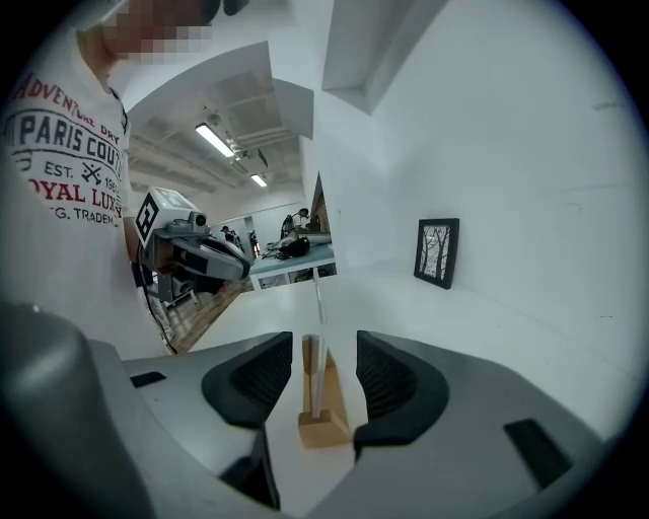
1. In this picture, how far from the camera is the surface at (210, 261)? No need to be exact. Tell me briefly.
Maybe 0.16 m.
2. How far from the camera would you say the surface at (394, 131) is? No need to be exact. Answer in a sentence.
The camera is 0.36 m from the surface at (394, 131).
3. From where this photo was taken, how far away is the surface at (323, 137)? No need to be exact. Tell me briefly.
0.48 m, roughly.
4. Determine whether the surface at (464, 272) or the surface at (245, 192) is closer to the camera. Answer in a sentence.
The surface at (464, 272) is closer to the camera.
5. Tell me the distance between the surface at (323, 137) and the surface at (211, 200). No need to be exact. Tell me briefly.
~5.37 m
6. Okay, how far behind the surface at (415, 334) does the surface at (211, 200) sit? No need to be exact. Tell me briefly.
3.98 m farther.
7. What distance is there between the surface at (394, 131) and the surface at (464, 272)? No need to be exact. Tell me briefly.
Somewhere around 0.43 m.
